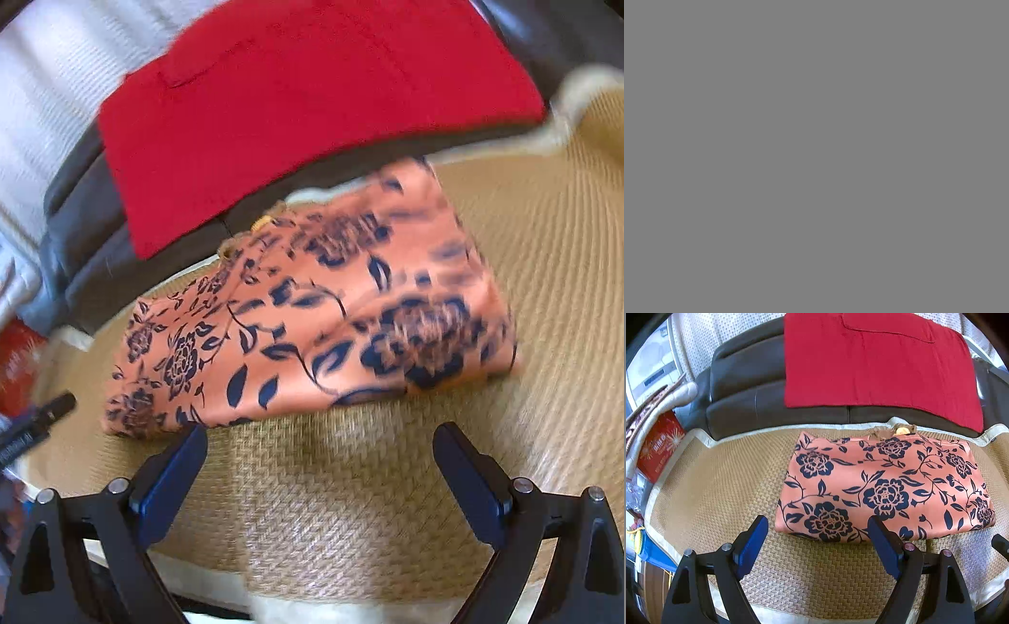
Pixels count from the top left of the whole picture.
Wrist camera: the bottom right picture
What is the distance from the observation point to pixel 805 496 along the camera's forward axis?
0.255m

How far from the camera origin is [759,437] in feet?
1.502

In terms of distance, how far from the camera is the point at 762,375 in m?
0.444

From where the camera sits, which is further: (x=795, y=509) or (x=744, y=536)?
(x=795, y=509)

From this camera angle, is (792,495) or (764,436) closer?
(792,495)

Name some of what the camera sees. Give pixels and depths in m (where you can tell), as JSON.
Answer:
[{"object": "red box", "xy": [659, 447]}, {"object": "woven straw mat", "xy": [721, 495], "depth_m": 0.313}, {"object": "red cloth", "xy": [877, 361], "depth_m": 0.322}]

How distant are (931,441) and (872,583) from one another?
32.5 centimetres

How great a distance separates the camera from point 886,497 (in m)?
0.221

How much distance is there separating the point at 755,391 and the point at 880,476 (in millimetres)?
535

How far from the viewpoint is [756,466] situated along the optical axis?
13.93 inches

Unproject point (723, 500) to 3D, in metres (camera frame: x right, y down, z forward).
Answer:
(-0.224, 0.056, 0.300)

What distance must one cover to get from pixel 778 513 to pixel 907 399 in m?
0.502

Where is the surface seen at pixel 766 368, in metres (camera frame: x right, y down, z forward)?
(-0.192, -0.415, 0.425)

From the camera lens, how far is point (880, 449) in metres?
0.295

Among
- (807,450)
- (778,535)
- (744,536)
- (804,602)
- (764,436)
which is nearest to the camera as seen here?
(744,536)

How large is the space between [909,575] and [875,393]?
1.613 feet

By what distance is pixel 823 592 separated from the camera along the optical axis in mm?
161

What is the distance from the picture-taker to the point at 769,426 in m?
0.537
